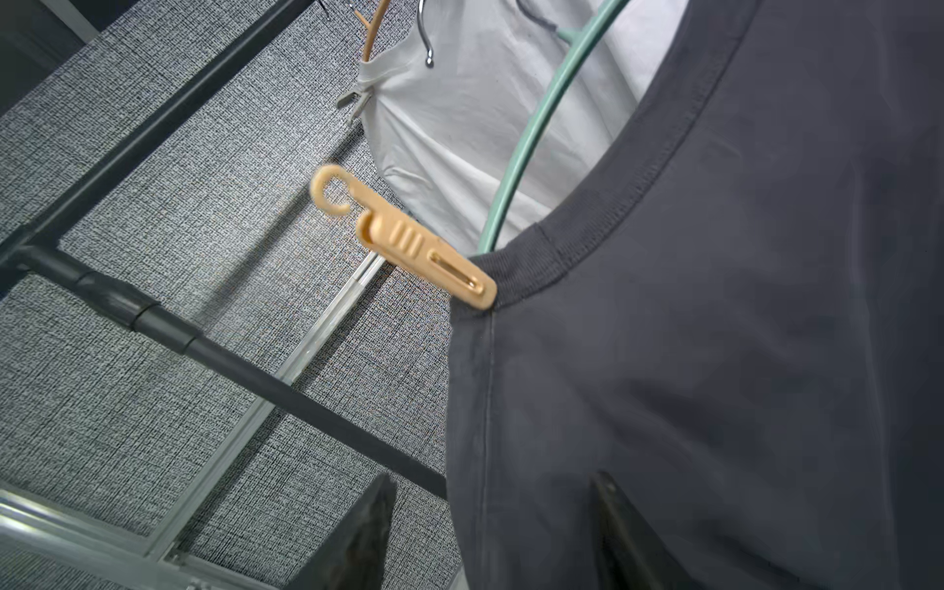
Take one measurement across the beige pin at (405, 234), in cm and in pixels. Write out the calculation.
Actual size ≈ 1.3 cm
Edges: (387, 260), (416, 221)
Size in the image = √((416 − 387)² + (260 − 221)²) = 49 px
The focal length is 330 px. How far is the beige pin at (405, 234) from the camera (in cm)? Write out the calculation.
Distance from the camera = focal length × actual size ÷ size in the image = 330 × 1.3 ÷ 49 = 8.8 cm
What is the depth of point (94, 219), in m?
0.459
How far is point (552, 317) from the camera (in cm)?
11.3
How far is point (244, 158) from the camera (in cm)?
53.4
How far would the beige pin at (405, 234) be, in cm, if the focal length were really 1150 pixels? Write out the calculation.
Distance from the camera = focal length × actual size ÷ size in the image = 1150 × 1.3 ÷ 49 = 30.5 cm
